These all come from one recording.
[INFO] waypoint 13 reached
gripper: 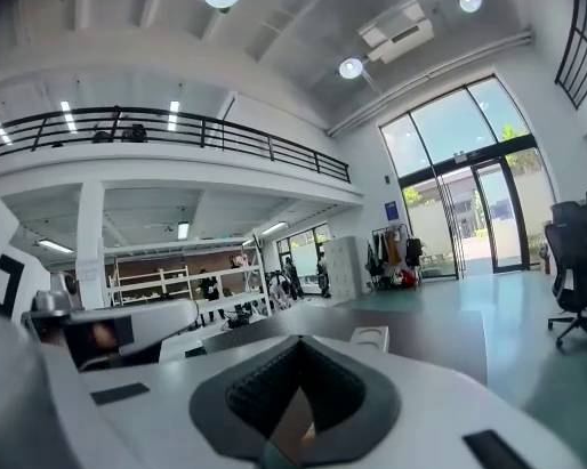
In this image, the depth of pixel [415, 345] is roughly 0.36 m.
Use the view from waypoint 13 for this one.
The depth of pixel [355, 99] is 3.28 m.
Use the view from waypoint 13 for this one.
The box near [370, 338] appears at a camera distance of 0.38 m.
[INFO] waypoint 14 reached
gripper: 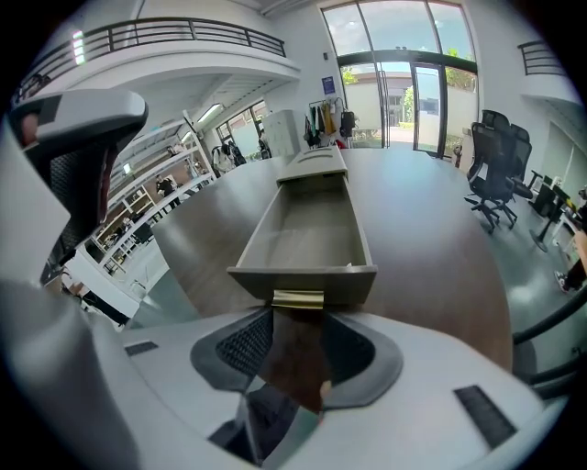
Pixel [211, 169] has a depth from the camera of 1.28 m.
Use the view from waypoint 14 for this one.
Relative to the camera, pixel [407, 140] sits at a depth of 2.02 m.
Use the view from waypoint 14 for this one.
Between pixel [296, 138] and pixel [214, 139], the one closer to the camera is pixel [296, 138].
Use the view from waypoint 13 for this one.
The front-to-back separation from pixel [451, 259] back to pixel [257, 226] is 1.68 m.
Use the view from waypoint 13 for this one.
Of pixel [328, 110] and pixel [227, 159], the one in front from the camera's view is pixel [227, 159].
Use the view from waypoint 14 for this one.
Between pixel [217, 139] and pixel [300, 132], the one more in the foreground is pixel [300, 132].
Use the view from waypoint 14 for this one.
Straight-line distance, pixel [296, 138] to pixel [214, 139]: 3.11 m.
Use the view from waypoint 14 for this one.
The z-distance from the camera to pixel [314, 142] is 2.74 m.
